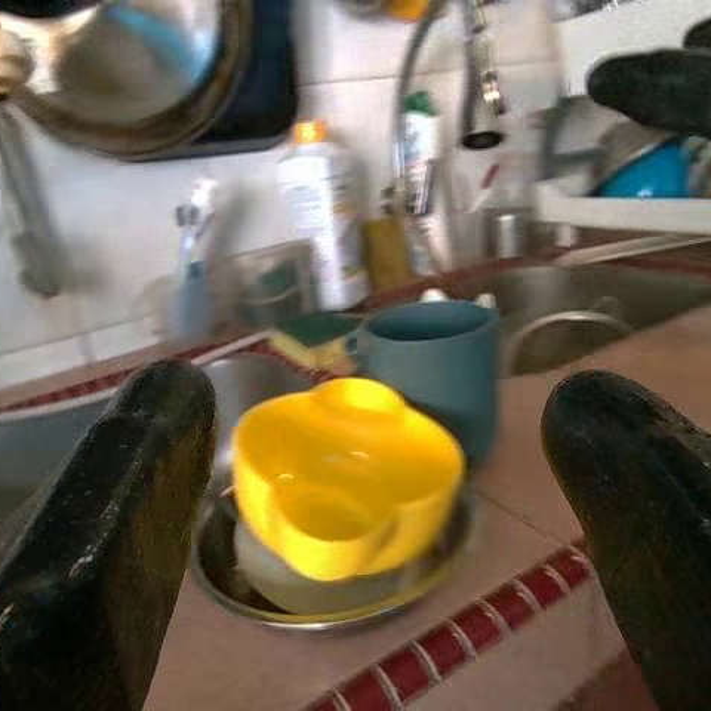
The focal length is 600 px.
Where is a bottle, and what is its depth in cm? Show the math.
Position in the image: (314, 177)
Edge pixels: (292, 220), (356, 211)
Size in the image = sqrt((356 - 292)^2 + (220 - 211)^2) = 65 px
True size: about 7.9 cm
Distance = focal length * true size / size in the image = 600 * 7.9 / 65 = 72.9 cm
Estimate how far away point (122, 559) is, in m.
0.063
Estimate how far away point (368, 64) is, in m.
0.806
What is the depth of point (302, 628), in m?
0.263
